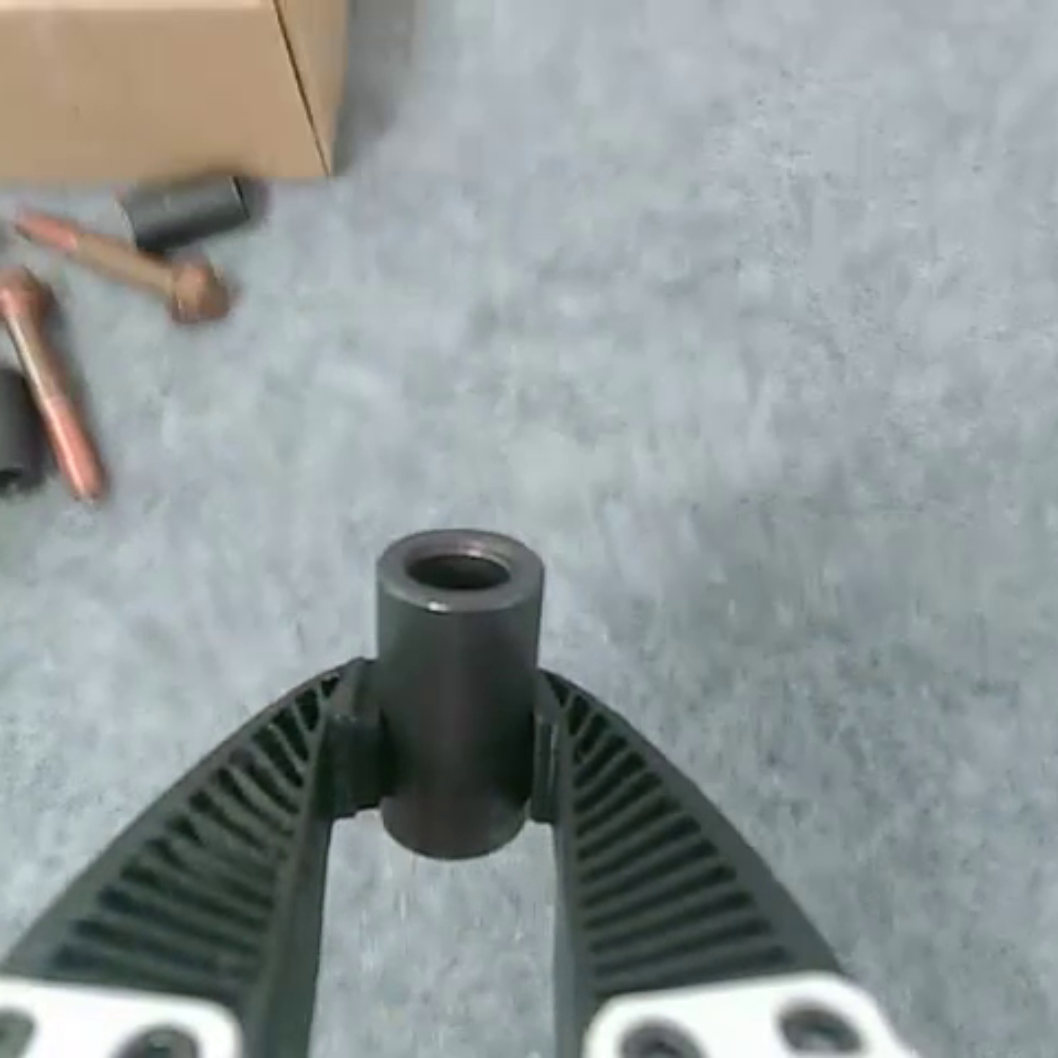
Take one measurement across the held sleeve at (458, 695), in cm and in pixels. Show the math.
Physical size ≈ 1.9 cm
Opposite edges: (378, 695), (534, 695)
Size in the image = 534 - 378 = 156 px
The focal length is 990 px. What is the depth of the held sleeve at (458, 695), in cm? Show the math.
Depth = focal length * physical size / size in the image = 990 * 1.9 / 156 = 12.1 cm
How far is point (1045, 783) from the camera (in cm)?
24.2
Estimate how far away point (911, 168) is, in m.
0.31
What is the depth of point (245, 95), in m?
0.28
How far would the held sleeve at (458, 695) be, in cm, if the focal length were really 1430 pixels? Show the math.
Depth = focal length * physical size / size in the image = 1430 * 1.9 / 156 = 17.4 cm
